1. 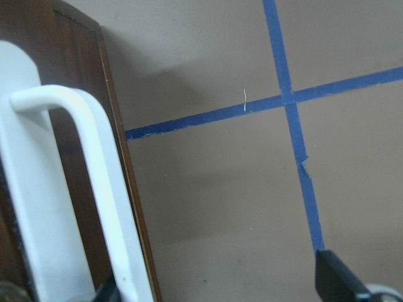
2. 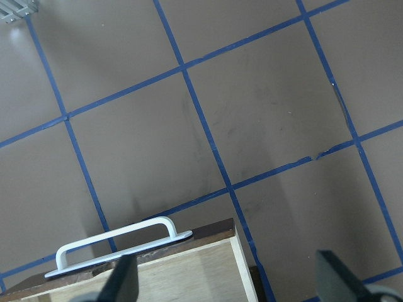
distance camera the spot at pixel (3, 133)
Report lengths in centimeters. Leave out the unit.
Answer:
56.8
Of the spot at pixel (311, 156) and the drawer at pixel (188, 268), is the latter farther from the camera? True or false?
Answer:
false
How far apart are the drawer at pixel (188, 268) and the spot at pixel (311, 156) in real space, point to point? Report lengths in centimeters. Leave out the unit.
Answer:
28.8
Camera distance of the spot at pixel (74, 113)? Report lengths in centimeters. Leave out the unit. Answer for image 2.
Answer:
55.7
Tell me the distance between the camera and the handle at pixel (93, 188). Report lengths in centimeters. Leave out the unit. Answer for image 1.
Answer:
10.9
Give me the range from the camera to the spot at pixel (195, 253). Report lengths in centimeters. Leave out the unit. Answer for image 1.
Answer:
27.9
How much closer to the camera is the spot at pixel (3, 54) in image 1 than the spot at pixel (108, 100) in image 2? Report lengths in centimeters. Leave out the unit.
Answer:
42.0
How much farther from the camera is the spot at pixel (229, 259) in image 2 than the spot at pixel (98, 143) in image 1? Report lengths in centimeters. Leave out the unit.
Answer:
29.9
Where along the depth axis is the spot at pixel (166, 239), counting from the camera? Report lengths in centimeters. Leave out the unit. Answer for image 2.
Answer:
38.9
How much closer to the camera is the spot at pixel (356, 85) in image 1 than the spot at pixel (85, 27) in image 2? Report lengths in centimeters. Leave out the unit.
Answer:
31.9
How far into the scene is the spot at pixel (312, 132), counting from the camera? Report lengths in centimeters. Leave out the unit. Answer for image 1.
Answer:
24.8
